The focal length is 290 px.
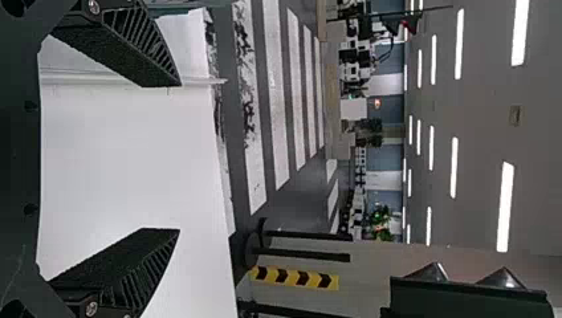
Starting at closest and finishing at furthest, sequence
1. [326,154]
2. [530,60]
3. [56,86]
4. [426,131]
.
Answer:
[56,86]
[530,60]
[326,154]
[426,131]

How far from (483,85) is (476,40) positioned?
0.84 metres

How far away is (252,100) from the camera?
2.70 m

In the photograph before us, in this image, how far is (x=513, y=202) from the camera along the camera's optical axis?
11.147 ft

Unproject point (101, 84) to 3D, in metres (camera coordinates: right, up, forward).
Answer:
(-0.231, 0.095, 0.366)

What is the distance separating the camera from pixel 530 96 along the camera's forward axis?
119.76 inches

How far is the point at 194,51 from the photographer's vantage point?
1.884 ft

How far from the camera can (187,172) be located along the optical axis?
1.776 feet

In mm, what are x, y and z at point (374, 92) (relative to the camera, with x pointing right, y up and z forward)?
(4508, 3175, 13871)

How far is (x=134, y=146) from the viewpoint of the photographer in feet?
1.39

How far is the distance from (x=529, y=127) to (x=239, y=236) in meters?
3.24

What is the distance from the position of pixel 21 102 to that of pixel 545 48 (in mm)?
3943

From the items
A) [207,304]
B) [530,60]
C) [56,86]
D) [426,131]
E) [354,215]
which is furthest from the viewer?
[354,215]

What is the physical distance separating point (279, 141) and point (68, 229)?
3124mm

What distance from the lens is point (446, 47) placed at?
6.49m

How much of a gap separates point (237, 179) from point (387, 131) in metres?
12.85

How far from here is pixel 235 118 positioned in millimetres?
2364

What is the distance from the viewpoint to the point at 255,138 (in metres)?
2.76

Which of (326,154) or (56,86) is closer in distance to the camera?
(56,86)

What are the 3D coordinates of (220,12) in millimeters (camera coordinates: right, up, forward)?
(-452, 1088, 2140)

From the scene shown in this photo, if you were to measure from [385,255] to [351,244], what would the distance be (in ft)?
1.19

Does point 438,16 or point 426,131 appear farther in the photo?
point 426,131

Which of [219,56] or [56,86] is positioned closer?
[56,86]
